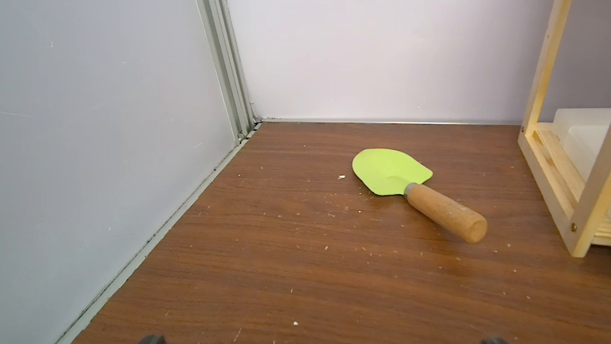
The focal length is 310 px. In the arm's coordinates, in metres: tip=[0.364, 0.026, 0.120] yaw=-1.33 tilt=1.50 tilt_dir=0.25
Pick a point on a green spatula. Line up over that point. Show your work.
Green spatula: at (386, 169)
Where the gripper would land: below the image
Offset right in the image ≈ 0.062 m
Offset up in the image ≈ 0.245 m
Image right, in the arm's axes = (cos(yaw), sin(yaw)) = (cos(-1.33), sin(-1.33)) = (0.238, -0.971)
Image up, in the arm's axes = (-sin(yaw), cos(yaw)) = (0.971, 0.238)
Move = offset right × image right + offset up × image up = 0.062 × (0.238, -0.971) + 0.245 × (0.971, 0.238) = (0.253, -0.002) m
New position = tip + move = (0.364, 0.026) + (0.253, -0.002) = (0.617, 0.024) m
Distance to move = √(0.253² + (-0.002)²) = 0.253 m
Lined up before the move (within 0.02 m)? 0.253 ≥ 0.02, so no
